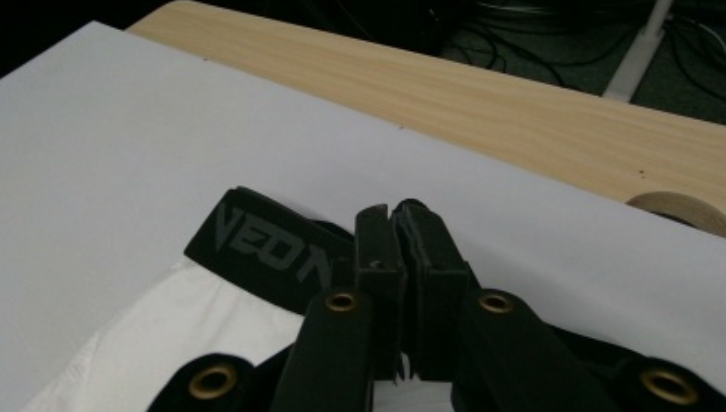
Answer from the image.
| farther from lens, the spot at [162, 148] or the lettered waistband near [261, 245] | The spot at [162, 148] |
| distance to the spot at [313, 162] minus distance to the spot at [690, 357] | 9 cm |
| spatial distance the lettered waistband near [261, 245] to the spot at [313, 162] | 8 cm |
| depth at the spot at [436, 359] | 8 cm |
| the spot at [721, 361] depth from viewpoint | 14 cm |
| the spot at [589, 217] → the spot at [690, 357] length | 7 cm |
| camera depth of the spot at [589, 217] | 19 cm |
